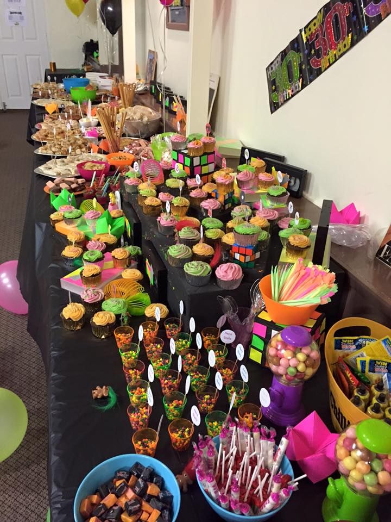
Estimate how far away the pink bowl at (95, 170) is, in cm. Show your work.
Opposite edges: (77, 170), (109, 167)
Actual size ≈ 18.4 cm
Size in the image = √((109 - 77)² + (170 - 167)²) = 32 px
Focal length ≈ 420 px
Depth = focal length × actual size / size in the image = 420 × 18.4 / 32 = 241.5 cm
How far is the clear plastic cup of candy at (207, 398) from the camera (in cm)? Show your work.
Opposite edges: (206, 385), (206, 414)
Actual size ≈ 7.2 cm
Size in the image = 414 - 385 = 29 px
Depth = focal length × actual size / size in the image = 420 × 7.2 / 29 = 104.3 cm
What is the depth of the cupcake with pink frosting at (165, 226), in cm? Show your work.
Opposite edges: (167, 212), (167, 236)
Actual size ≈ 8.5 cm
Size in the image = 236 - 212 = 24 px
Depth = focal length × actual size / size in the image = 420 × 8.5 / 24 = 148.8 cm
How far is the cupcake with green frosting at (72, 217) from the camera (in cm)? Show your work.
Opposite edges: (63, 215), (82, 215)
Actual size ≈ 8.8 cm
Size in the image = 82 - 63 = 19 px
Depth = focal length × actual size / size in the image = 420 × 8.8 / 19 = 194.5 cm
